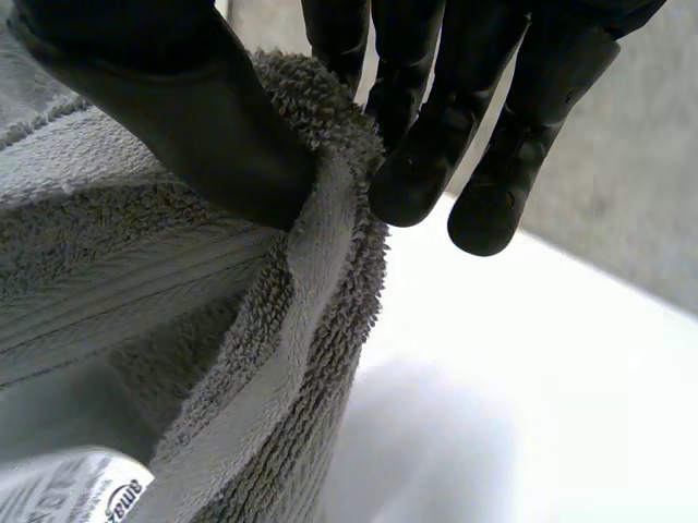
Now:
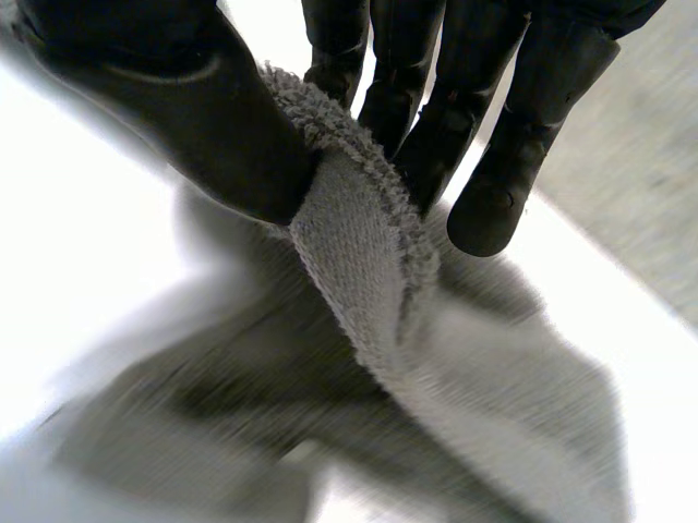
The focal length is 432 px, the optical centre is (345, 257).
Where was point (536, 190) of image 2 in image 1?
[652, 294]
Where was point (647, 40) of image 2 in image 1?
out of view
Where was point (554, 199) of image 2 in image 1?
[679, 301]
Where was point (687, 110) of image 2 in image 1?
out of view
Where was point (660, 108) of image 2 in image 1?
out of view
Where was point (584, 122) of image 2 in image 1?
[687, 215]
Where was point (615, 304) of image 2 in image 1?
out of view
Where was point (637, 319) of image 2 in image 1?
out of view
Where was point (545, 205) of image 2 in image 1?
[671, 311]
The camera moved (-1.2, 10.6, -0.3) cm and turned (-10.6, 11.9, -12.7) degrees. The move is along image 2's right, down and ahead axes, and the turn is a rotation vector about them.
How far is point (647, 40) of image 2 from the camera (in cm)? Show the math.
In image 1: out of view, so can't triangulate
Depth by eye ≈ 49.3 cm
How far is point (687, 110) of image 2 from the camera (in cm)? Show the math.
In image 1: out of view, so can't triangulate
Depth by eye ≈ 49.0 cm
